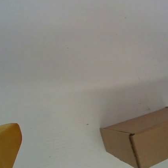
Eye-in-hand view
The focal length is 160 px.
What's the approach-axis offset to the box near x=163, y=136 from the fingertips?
0.060 metres
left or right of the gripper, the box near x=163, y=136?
right
